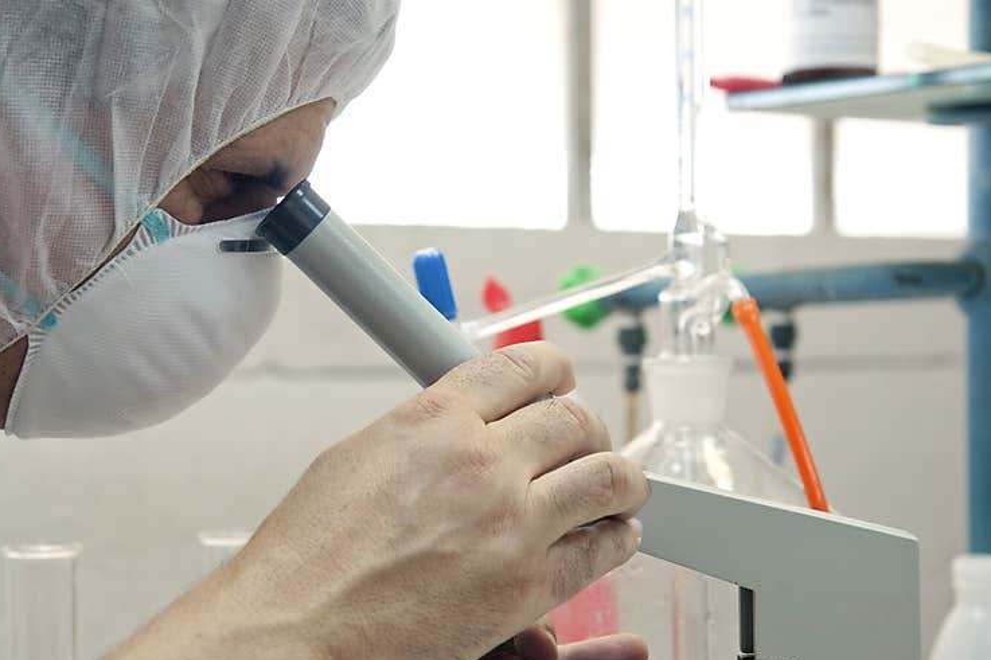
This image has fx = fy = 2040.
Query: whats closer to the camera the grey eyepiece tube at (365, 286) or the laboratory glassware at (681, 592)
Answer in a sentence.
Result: The grey eyepiece tube is the nearer one.
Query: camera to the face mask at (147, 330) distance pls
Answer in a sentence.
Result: I'd estimate 75.7 cm.
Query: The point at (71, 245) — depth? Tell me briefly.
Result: 71.8 cm.
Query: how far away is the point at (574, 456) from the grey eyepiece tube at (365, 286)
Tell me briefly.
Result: 9.4 cm
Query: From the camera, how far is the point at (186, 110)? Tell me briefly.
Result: Roughly 70.8 cm from the viewpoint.
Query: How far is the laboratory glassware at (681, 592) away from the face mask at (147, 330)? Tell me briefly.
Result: Best guess: 28.7 cm.
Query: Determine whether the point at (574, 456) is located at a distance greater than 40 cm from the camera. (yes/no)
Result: yes
